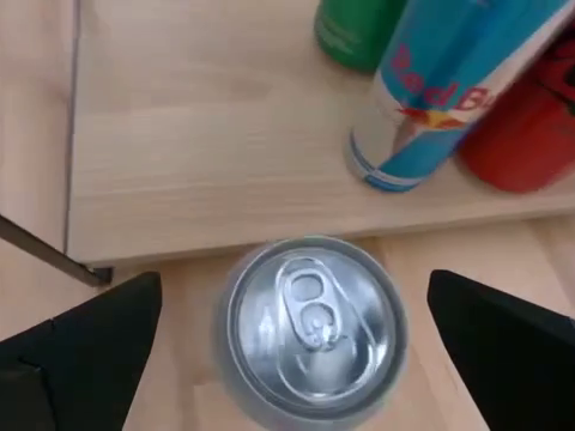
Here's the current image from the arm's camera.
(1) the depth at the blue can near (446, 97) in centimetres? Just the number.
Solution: 15.5
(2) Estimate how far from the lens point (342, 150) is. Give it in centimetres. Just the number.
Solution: 23.4
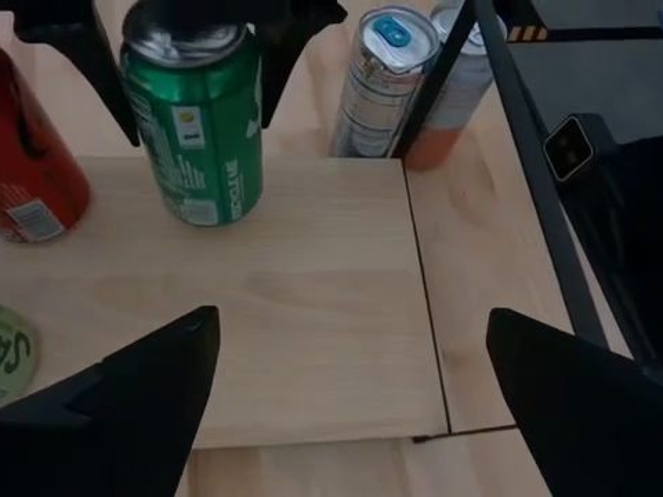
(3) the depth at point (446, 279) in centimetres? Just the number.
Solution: 35.8
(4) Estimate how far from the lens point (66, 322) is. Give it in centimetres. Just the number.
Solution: 26.1
